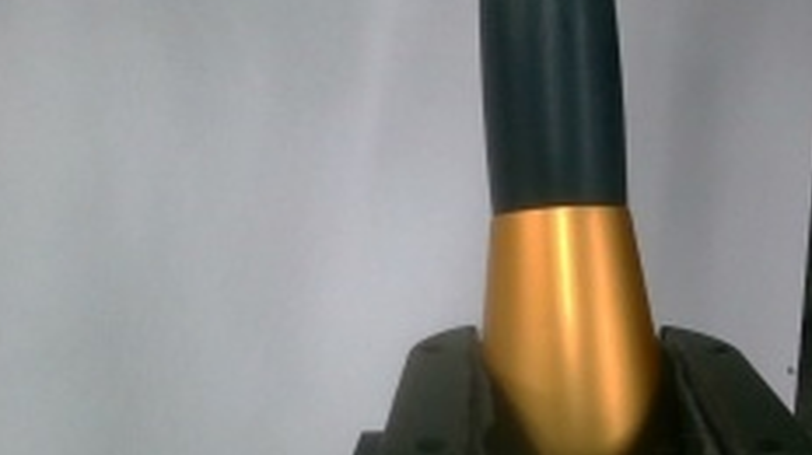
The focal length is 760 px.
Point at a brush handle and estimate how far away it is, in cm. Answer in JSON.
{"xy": [551, 50], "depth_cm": 7.4}
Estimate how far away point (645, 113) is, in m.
0.23
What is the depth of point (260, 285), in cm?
19.5
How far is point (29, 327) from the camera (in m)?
0.18
